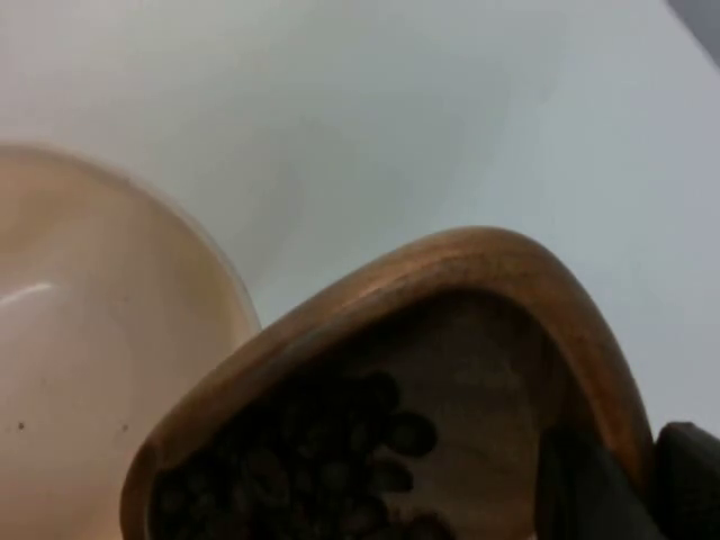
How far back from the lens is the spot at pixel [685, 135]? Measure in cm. 44.1 cm
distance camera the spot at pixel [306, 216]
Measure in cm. 36.3 cm
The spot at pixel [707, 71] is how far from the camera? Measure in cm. 44.7 cm
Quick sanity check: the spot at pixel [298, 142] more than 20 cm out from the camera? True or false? true
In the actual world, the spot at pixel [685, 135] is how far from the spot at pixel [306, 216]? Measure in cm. 25.5 cm
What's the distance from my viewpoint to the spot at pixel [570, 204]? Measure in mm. 413 mm
